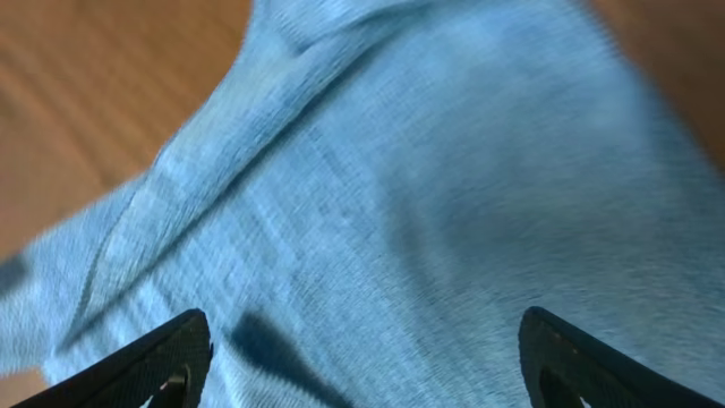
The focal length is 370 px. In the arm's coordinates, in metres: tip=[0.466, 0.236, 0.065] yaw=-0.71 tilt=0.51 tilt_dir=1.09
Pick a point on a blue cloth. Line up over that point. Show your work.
Blue cloth: pixel (434, 171)
Going straight down, the gripper lands at: (379, 291)
Gap right in the picture: about 0.024 m
Gap up in the picture: about 0.054 m
Picture right, in the arm's axes = (cos(yaw), sin(yaw)) = (cos(-0.71), sin(-0.71)) = (0.758, -0.652)
Picture up, in the arm's axes = (-sin(yaw), cos(yaw)) = (0.652, 0.758)
Move = gap right * picture right + gap up * picture up = 0.024 * (0.758, -0.652) + 0.054 * (0.652, 0.758) = (0.053, 0.025) m
New position = tip + move = (0.466, 0.236) + (0.053, 0.025) = (0.519, 0.261) m
Length of the move = sqrt(0.053^2 + 0.025^2) = 0.059 m
Already lined up (within 0.02 m)? 0.059 >= 0.02, so no
